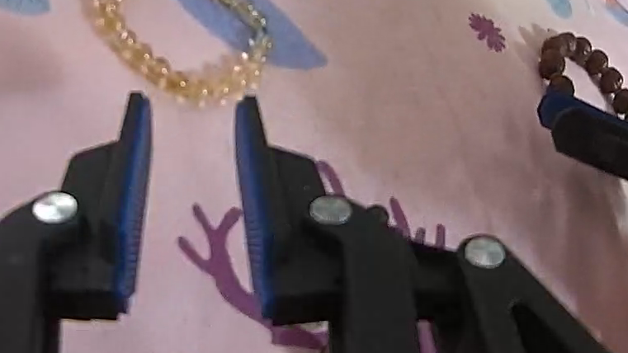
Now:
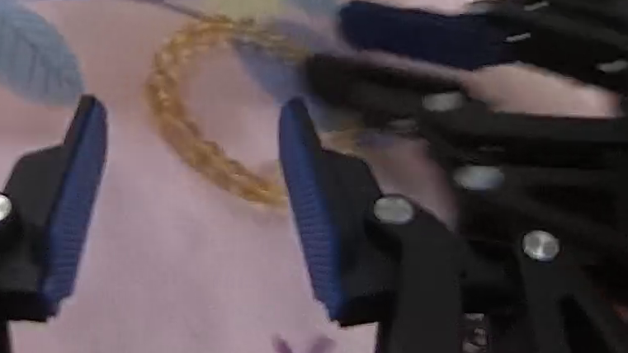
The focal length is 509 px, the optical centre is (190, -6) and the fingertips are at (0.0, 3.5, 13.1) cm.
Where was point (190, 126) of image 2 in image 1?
[129, 33]
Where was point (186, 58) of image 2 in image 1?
out of view
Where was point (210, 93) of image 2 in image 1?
[147, 15]
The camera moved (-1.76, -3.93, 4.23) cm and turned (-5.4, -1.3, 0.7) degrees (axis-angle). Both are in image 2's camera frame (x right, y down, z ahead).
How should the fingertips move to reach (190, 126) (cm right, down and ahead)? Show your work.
In image 1: (129, 33)
Lens distortion: small
Without the rotation = (129, 33) rotated by (5.4, 1.3, -0.7) degrees = (141, -14)
Shift in y = -14 - 126 = -140 px
Pixels from centre = -14 - (-6) = -8 px
Depth = (focal length * move down - pixels from centre * move ahead) / shift = (509 * (-3.93) - (-8) * 4.23) / (-140) = (-2000.37 - (-33.84)) / (-140) = -1966.53 / (-140) = 14.0 cm
Right of the camera = (x - centre x) * depth / focal length = (190 - 190) * 14.0 / 509 = 0.0 cm
Down from the camera = (y - centre y) * depth / focal length = (126 - (-6)) * 14.0 / 509 = 3.6 cm
Offset = (right, down, depth) - fingertips = (0.0, 3.6, 14.0) - (0.0, 3.5, 13.1) = (0.0, 0.1, 0.9) cm
Between the fingers? maybe
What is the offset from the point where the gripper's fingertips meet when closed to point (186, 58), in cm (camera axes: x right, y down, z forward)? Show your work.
In image 1: out of view, so can't triangulate
Depth ~ 15.4 cm
Right of the camera = (x - centre x) * depth / focal length = (186 - 190) * 15.4 / 509 = -0.1 cm
Down from the camera = (y - centre y) * depth / focal length = (58 - (-6)) * 15.4 / 509 = 1.9 cm
Offset = (right, down, depth) - fingertips = (-0.1, 1.9, 15.4) - (0.0, 3.5, 13.1) = (-0.1, -1.6, 2.3) cm
Between the fingers? no
